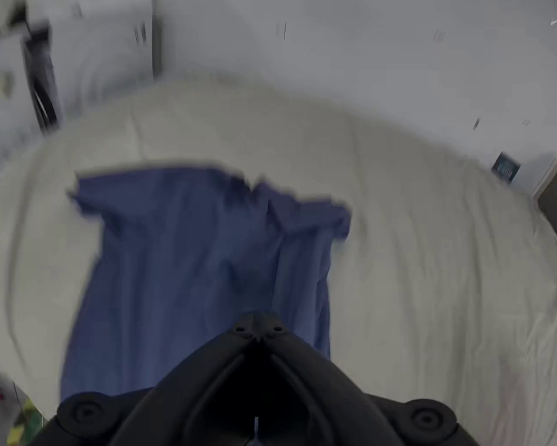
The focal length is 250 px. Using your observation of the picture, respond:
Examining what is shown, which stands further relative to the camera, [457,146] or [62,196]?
[457,146]

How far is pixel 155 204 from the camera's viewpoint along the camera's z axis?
1.206 feet

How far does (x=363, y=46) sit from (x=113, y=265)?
3.592 ft

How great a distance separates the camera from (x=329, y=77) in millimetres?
929

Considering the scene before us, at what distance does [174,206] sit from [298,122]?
0.457 m

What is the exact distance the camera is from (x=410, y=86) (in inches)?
33.71

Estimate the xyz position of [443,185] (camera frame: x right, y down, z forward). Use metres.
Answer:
(0.493, -0.105, 0.630)

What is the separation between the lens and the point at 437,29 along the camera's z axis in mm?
648

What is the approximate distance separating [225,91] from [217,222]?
0.584 meters

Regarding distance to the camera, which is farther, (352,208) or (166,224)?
(352,208)

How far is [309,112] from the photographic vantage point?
741 millimetres

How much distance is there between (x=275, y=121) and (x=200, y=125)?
20.8cm

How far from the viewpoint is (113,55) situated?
0.685 m

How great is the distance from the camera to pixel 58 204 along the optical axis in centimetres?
32.3

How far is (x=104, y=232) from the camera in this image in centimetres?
31.7

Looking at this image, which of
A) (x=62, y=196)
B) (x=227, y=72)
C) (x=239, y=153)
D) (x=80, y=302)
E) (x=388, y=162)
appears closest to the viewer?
(x=80, y=302)

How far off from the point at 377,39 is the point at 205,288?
1063 mm

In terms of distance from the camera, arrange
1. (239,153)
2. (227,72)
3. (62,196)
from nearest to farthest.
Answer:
(62,196) < (239,153) < (227,72)

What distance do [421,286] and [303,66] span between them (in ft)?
3.159

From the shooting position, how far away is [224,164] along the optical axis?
470mm

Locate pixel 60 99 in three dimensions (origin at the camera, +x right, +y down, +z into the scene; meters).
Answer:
(-0.740, -0.419, 0.546)

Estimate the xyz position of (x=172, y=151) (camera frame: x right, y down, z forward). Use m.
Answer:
(-0.220, -0.147, 0.466)

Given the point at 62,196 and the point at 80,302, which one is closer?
the point at 80,302
